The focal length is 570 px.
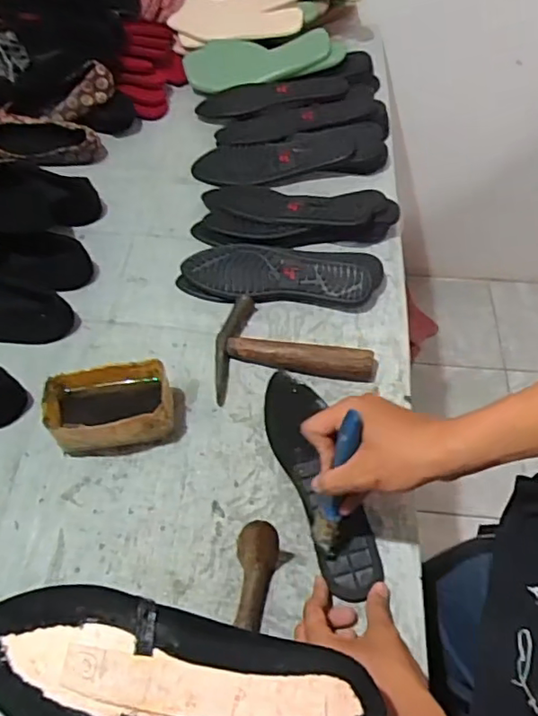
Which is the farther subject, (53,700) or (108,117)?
(108,117)

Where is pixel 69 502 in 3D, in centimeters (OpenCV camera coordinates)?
(-20.7, 14.9, 59.9)

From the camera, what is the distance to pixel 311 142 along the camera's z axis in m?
0.851

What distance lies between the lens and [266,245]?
752 mm

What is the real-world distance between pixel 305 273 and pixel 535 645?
0.456m

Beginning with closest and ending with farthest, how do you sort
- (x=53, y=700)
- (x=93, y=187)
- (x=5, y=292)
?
(x=53, y=700) → (x=5, y=292) → (x=93, y=187)

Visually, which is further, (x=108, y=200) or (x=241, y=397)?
(x=108, y=200)

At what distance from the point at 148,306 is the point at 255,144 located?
1.046ft

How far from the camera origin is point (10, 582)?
0.552 meters

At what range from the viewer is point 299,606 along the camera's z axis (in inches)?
21.24

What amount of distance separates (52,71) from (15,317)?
455 millimetres

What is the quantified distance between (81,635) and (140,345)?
39.6 centimetres

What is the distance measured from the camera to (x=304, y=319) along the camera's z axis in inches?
28.16

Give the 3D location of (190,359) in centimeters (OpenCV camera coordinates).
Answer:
(-9.4, 0.1, 68.5)

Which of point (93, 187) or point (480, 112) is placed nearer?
point (93, 187)

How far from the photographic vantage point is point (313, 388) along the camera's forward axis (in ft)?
2.176

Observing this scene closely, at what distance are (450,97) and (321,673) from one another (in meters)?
1.505

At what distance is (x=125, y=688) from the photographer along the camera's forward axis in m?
0.339

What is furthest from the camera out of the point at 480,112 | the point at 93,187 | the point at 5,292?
the point at 480,112

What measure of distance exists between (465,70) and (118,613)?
156.4 cm

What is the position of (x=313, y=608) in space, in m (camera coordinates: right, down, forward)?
(0.037, 0.211, 0.498)

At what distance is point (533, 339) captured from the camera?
1676 mm

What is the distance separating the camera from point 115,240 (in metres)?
0.789
